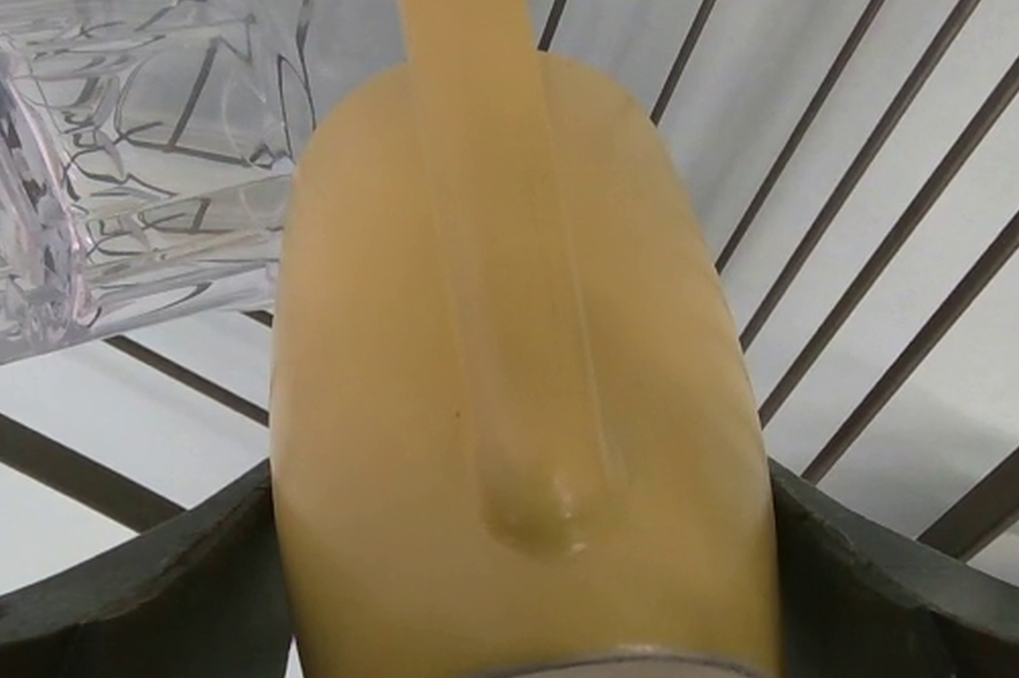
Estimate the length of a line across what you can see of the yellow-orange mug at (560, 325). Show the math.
Actual size: about 6.4 cm
Endpoints: (274, 360), (727, 306)
Size in the image = sqrt((727 - 274)^2 + (360 - 306)^2) = 456 px
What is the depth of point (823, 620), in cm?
9.8
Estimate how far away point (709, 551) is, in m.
0.09
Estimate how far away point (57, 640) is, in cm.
6.5
